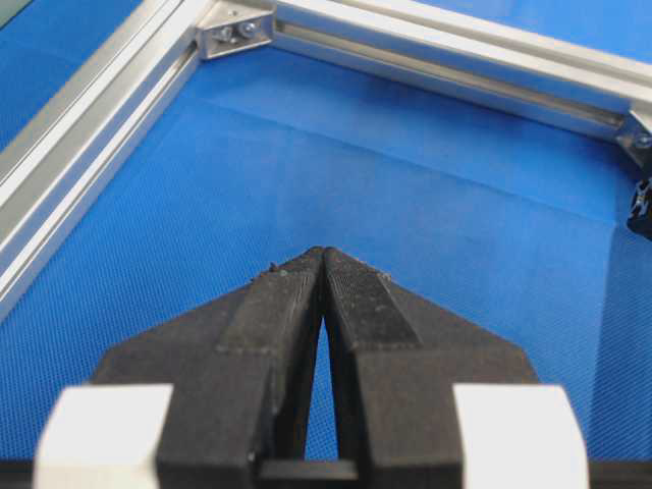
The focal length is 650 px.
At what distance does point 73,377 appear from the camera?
229mm

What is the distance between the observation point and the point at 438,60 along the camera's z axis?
1.077ft

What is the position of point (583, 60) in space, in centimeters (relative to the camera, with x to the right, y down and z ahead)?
(12.8, -8.5, 30.7)

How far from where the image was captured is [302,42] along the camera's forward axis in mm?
348

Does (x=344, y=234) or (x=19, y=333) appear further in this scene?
(x=344, y=234)

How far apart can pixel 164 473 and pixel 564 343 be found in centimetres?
21.9

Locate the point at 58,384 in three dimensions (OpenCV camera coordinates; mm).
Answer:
(-90, 51, 227)

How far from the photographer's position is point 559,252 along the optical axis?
27.6cm

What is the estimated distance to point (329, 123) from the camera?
0.319 m

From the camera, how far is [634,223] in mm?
280

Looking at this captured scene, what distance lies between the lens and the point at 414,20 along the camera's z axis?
334mm

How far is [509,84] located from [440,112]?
0.037 metres

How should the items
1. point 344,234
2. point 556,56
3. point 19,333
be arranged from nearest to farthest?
1. point 19,333
2. point 344,234
3. point 556,56

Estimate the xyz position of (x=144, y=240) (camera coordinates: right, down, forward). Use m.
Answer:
(-0.070, 0.000, 0.268)

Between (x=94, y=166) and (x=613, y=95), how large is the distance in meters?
0.233

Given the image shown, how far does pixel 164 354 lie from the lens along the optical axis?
0.077 meters

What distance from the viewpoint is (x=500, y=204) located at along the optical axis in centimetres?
29.0

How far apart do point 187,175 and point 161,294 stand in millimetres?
64

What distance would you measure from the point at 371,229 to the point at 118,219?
10.7 centimetres

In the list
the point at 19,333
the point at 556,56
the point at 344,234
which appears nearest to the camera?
the point at 19,333

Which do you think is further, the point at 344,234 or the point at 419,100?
the point at 419,100

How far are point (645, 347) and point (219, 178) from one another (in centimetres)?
18.9

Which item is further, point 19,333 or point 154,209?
point 154,209
